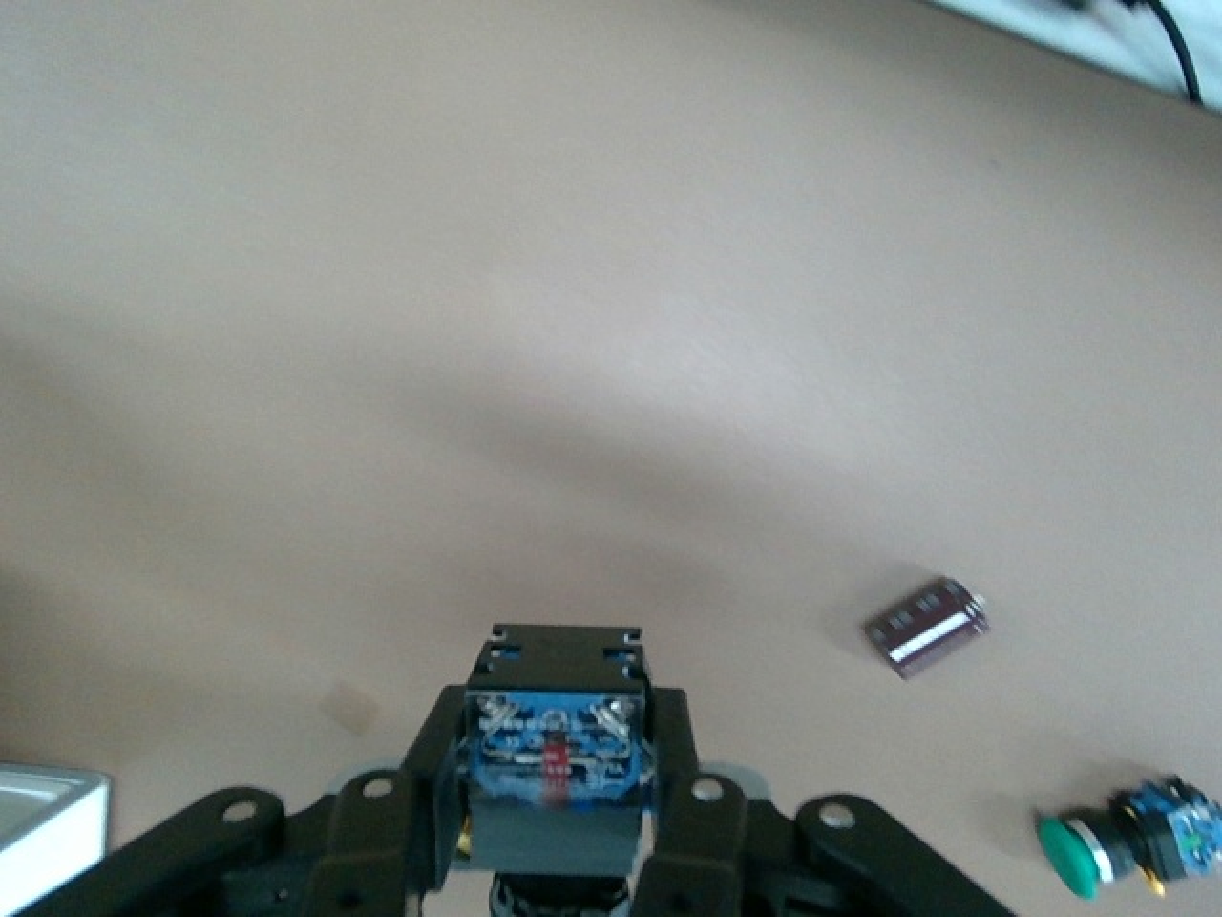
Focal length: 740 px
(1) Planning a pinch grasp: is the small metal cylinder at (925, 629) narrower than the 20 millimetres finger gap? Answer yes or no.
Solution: No
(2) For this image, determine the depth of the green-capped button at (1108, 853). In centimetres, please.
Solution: It's about 36.7 centimetres away.
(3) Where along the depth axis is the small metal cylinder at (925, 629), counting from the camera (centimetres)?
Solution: It's roughly 36.5 centimetres from the lens.
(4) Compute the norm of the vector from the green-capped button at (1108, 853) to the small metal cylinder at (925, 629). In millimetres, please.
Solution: About 147 millimetres apart.
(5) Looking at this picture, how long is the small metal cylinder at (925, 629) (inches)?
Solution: Roughly 2.2 inches at its longest.
